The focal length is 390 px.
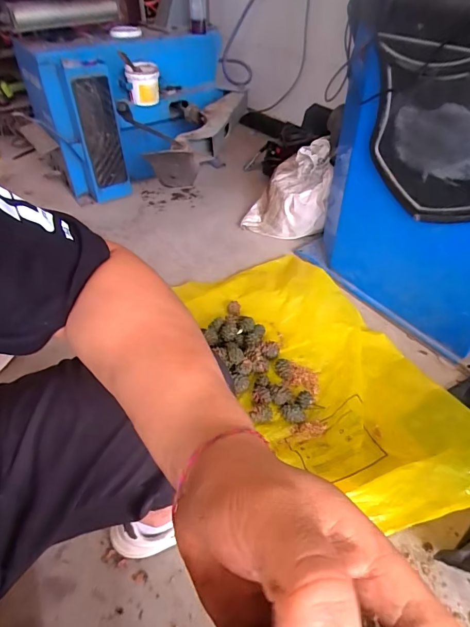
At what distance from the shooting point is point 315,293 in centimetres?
113.7

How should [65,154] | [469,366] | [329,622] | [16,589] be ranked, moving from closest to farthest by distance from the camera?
[329,622]
[16,589]
[469,366]
[65,154]

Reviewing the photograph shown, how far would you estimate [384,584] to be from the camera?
0.133 meters

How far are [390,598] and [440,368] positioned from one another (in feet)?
3.284

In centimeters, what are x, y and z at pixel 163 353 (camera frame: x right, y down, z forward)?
(-4.6, 2.6, 25.3)

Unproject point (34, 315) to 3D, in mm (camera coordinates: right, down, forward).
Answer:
(-147, 2, 285)

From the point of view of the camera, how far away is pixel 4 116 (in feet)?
6.715

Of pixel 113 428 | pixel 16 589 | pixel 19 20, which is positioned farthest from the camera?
pixel 19 20

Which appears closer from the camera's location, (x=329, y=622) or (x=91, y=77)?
(x=329, y=622)

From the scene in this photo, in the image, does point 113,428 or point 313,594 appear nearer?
point 313,594

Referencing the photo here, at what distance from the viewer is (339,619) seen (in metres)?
0.104

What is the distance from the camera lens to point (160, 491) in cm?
36.1

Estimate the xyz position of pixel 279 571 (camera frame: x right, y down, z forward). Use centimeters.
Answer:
(1.3, 7.5, 11.4)

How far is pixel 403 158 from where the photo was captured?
876mm

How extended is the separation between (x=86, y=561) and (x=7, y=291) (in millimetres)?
637

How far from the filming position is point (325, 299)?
111.6 centimetres

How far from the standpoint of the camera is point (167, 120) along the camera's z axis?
5.150 feet

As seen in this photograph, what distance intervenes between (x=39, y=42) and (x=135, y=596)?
164.0 centimetres

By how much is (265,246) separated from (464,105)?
0.766m

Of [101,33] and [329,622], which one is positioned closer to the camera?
[329,622]

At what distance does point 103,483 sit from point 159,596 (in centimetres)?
43.4

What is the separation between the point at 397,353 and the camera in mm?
1007
